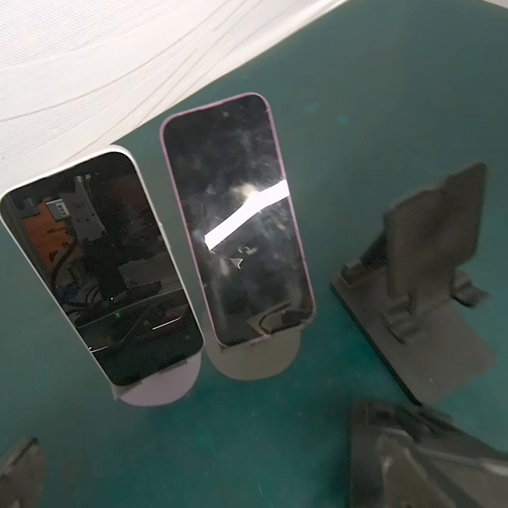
Input: If sunlight bounced off a mirror at the white phone at (98, 270) and landed on the pink-edged phone at (238, 226), which way in the frame would the reflected light travel, right or left?
Output: right
Input: If this image were displayed normally, would the white phone at (98, 270) show up on the right or left half?
Output: left
